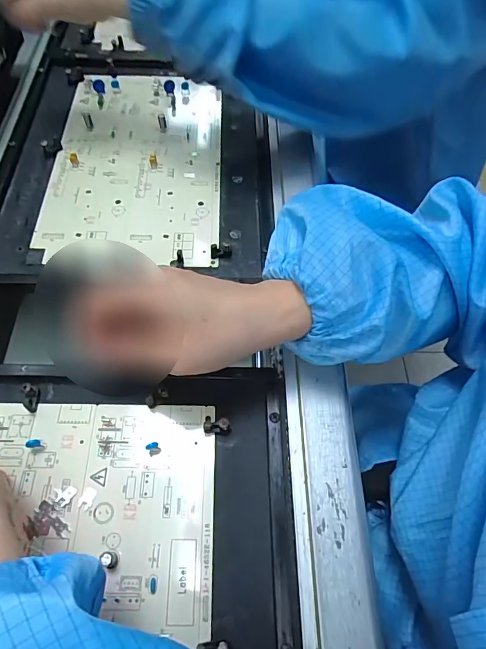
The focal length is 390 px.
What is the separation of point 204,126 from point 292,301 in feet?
1.00

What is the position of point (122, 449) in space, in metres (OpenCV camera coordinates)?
(-0.087, 0.090, 0.275)

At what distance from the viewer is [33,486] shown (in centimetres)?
25.8

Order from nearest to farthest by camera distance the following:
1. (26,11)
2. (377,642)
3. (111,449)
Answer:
(377,642) → (111,449) → (26,11)

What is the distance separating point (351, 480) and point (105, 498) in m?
0.17

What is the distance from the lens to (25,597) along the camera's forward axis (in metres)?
0.12

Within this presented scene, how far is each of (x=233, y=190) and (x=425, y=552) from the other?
0.35 m

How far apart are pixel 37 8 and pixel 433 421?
1.516ft

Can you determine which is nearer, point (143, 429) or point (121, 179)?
point (143, 429)

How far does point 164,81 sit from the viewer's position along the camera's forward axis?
1.574 ft

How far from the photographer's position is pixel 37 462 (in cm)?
26.6

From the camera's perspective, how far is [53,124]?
0.42 meters

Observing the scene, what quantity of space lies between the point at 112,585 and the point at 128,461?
0.07 m

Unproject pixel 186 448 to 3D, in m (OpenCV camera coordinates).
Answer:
(-0.041, 0.089, 0.279)

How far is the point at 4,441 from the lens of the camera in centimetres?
27.1

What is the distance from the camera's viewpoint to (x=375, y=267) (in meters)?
0.25

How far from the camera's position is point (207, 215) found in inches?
15.43

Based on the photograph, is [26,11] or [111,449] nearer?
[111,449]

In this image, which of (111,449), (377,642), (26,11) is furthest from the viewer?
(26,11)

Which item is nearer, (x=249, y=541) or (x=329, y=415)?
(x=249, y=541)

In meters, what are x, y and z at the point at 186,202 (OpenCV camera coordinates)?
(-0.056, -0.120, 0.396)

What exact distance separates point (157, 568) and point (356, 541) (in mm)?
128

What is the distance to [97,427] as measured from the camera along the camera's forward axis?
0.28 meters
